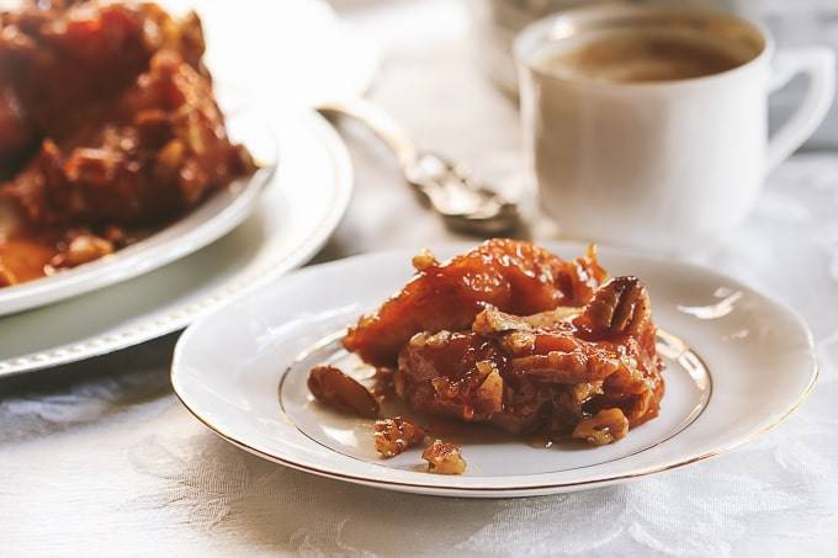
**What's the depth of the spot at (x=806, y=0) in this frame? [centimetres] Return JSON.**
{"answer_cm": 66.1}

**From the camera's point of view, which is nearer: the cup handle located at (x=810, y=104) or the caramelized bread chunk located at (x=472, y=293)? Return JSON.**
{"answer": "caramelized bread chunk"}

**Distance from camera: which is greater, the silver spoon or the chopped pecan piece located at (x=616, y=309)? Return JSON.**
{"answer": "silver spoon"}

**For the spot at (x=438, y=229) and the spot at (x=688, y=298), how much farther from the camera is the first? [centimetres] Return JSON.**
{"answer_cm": 10.3}

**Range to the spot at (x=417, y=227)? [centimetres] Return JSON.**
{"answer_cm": 64.1}

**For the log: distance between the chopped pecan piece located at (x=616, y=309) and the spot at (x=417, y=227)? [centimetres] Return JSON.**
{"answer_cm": 16.7}

